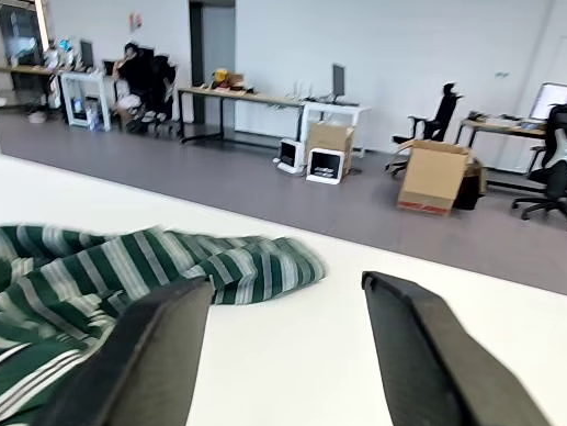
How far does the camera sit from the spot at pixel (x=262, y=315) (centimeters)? Approx. 29.2 centimeters.
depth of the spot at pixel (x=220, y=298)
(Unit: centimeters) Approx. 30.4 centimeters.
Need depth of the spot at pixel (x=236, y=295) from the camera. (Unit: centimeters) Approx. 30.6 centimeters.
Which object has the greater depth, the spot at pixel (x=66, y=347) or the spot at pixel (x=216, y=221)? The spot at pixel (x=216, y=221).
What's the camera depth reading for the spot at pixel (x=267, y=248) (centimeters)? Approx. 35.2 centimeters.
